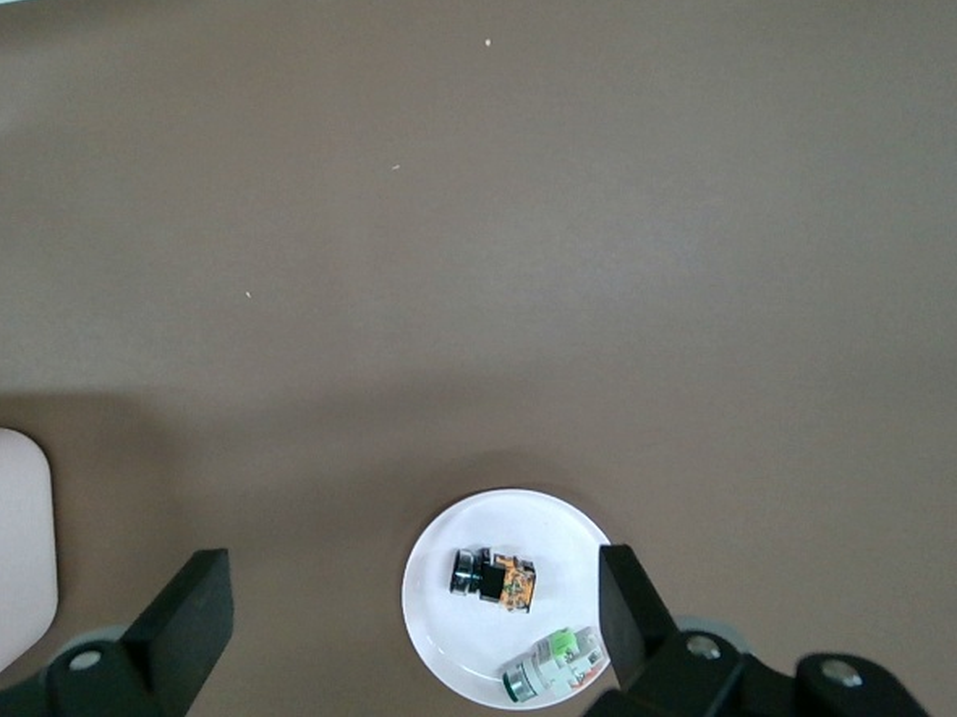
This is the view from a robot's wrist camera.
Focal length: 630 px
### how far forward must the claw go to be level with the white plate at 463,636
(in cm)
Along where the gripper points, the separation between its tips and the white plate at 463,636 is 34 cm.

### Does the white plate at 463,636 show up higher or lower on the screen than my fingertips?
The white plate at 463,636 is lower in the image.

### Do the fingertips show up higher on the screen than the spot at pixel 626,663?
Yes.

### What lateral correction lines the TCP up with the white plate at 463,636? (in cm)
The off-center distance of the white plate at 463,636 from the gripper centerline is 2 cm to the right.

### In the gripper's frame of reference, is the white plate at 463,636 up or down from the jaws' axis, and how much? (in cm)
In the gripper's frame, the vertical correction needed to align with the white plate at 463,636 is 24 cm down.

